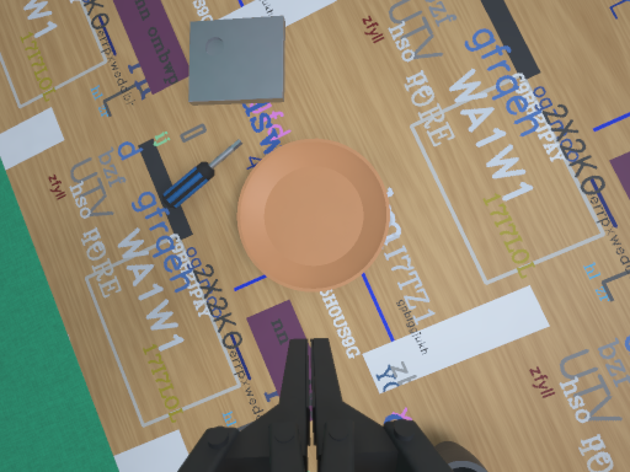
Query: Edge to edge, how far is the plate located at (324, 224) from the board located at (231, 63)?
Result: 4.5 centimetres.
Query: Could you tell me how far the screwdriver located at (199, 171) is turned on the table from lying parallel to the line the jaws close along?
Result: 37°.
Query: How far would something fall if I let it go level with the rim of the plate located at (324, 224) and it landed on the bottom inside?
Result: 1.1 centimetres.
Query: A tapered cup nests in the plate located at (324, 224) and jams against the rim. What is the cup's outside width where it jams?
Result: 13.2 centimetres.
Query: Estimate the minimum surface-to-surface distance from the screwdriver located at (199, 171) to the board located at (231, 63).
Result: 3.7 centimetres.
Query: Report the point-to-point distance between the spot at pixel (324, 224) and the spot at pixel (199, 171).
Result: 12.5 centimetres.
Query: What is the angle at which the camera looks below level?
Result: 84°.
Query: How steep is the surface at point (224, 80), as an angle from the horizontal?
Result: 0°.
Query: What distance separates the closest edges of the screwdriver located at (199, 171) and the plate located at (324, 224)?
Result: 2.6 centimetres.
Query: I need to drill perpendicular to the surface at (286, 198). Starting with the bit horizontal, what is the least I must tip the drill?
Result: 90°.
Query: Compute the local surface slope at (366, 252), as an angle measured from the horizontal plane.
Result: 30°.
